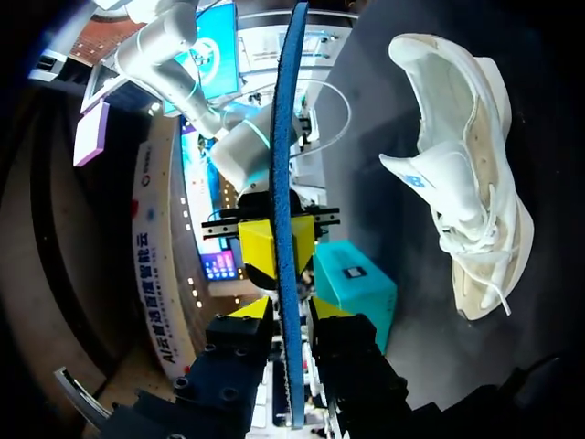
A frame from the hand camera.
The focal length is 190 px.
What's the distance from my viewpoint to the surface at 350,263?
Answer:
Depth: 519 mm.
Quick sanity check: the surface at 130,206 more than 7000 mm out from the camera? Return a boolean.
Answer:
False
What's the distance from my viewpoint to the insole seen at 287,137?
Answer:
About 62 mm.
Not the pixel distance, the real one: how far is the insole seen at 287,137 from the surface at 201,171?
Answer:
Best guess: 6545 mm.
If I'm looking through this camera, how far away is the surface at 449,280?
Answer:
That's 209 mm.
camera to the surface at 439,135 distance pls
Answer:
Looks like 132 mm.
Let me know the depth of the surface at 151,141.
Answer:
Depth: 4241 mm.
